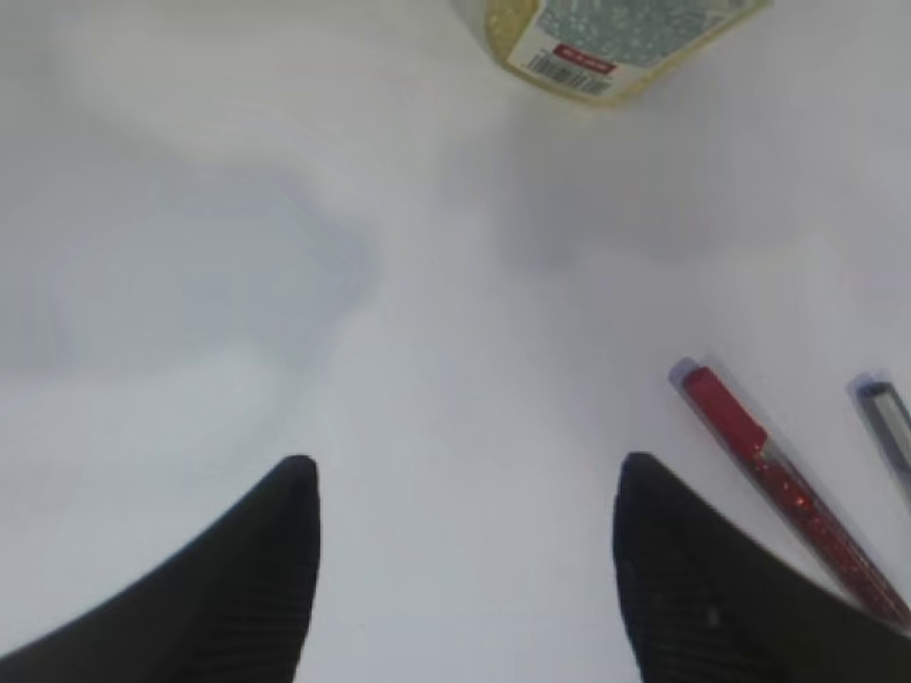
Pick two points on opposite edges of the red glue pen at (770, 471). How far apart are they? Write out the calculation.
Physical size ≈ 12.7 cm
Endpoints: (681, 360), (895, 625)
Apparent size = sqrt((895 - 681)^2 + (625 - 360)^2) = 341 px
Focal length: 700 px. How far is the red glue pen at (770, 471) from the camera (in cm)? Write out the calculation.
Depth = focal length * physical size / apparent size = 700 * 12.7 / 341 = 26.1 cm
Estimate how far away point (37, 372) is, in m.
0.218
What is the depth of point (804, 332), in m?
0.257
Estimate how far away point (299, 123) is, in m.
0.227
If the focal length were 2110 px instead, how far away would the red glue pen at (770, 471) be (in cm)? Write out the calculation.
Depth = focal length * physical size / apparent size = 2110 * 12.7 / 341 = 78.6 cm
